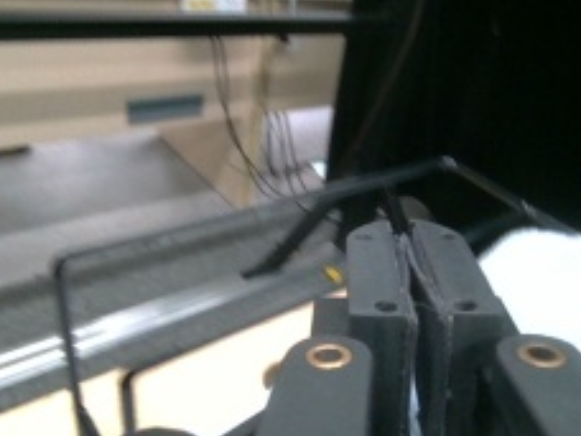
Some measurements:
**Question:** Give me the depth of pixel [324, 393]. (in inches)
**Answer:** 2.4 in

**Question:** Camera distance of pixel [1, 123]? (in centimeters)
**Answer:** 127.1 cm

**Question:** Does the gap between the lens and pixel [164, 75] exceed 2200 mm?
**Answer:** nope

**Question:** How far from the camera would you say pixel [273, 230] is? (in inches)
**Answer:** 68.7 in

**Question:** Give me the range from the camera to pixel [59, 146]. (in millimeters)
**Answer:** 1967 mm

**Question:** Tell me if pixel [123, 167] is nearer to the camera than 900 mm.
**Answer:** nope

